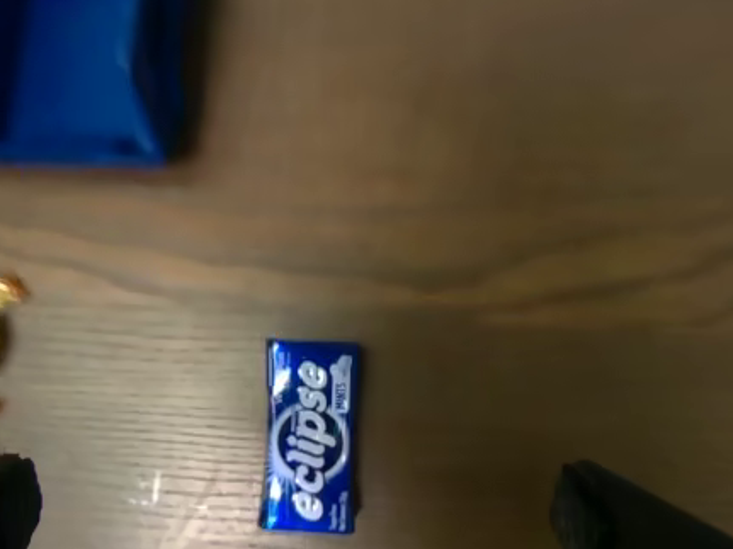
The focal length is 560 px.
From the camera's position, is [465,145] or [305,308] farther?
[465,145]

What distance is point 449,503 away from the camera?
0.803ft

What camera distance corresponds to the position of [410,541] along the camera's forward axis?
240 mm

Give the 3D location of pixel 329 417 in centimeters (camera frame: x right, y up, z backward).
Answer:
(-1.6, -5.8, -22.4)

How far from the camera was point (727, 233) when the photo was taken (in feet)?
0.914

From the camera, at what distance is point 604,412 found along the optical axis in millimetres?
258

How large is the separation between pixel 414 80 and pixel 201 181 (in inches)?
4.51

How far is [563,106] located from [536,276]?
0.085 metres

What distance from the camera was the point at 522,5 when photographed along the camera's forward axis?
29.2 cm

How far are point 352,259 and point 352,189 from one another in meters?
0.034

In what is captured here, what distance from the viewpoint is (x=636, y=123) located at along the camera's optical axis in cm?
28.5

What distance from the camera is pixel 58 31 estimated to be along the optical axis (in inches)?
10.42

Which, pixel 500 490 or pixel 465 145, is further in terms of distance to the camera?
pixel 465 145

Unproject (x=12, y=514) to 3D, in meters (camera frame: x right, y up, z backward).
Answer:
(-0.056, -0.038, -0.081)

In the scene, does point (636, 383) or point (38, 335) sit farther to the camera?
point (636, 383)

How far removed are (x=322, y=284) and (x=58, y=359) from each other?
126 mm

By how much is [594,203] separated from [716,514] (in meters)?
0.145

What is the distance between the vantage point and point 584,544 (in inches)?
3.69

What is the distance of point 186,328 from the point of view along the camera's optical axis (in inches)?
9.73

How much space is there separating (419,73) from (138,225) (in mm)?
155

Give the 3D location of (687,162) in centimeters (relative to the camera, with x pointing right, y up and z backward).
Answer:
(15.1, 5.3, -28.4)
